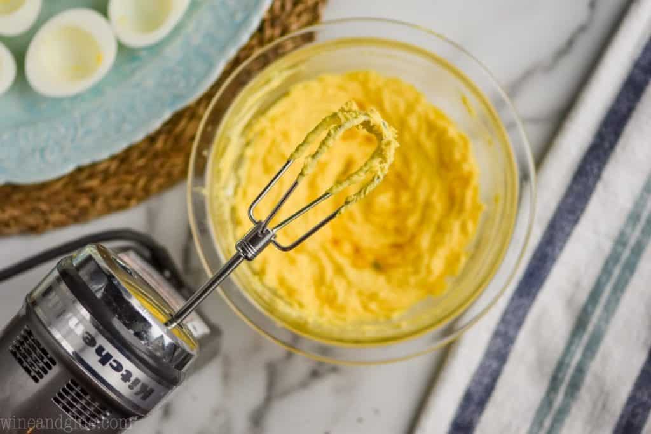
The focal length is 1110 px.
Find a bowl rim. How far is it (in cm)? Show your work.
Pixel: (507, 248)
Edges: (194, 144), (527, 248)
Apparent size = √((527 - 194)² + (248 - 144)²) = 349 px
Real size ≈ 19.7 cm
Distance = focal length · real size / apparent size = 1110 · 19.7 / 349 = 62.7 cm
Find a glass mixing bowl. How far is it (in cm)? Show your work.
Pixel: (442, 91)
Edges: (245, 63), (500, 292)
Apparent size = √((500 - 245)² + (292 - 63)²) = 343 px
Real size ≈ 19.6 cm
Distance = focal length · real size / apparent size = 1110 · 19.6 / 343 = 63.4 cm
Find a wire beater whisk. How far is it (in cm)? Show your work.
Pixel: (309, 162)
Edges: (167, 326), (382, 119)
Apparent size = √((382 - 167)² + (326 - 119)²) = 298 px
Real size ≈ 13.9 cm
Distance = focal length · real size / apparent size = 1110 · 13.9 / 298 = 51.8 cm
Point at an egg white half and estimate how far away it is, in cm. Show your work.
Pixel: (70, 53)
Edges: (32, 86), (107, 21)
Apparent size = √((107 - 32)² + (86 - 21)²) = 99 px
Real size ≈ 5.8 cm
Distance = focal length · real size / apparent size = 1110 · 5.8 / 99 = 65.0 cm
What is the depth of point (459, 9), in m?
0.664
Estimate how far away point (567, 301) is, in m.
0.660
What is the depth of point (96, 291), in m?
0.529
